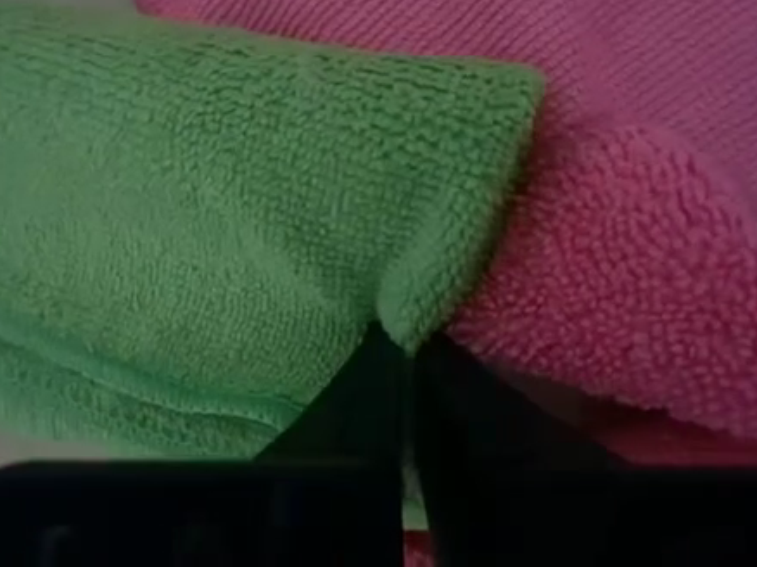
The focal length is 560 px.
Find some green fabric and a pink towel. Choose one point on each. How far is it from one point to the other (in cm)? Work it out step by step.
Green fabric: pixel (133, 203), depth ≈ 11.2 cm
Pink towel: pixel (697, 284), depth ≈ 9.1 cm
Difference across the image ≈ 10.2 cm
Depth difference = 11.2 - 9.1 = 2.1 cm
Straight-line distance = sqrt(difference across the image^2 + depth difference^2) = sqrt(10.2^2 + 2.1^2) = 10.4 cm
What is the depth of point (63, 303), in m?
0.122
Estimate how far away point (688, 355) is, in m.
0.092
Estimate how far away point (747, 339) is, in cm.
9.0
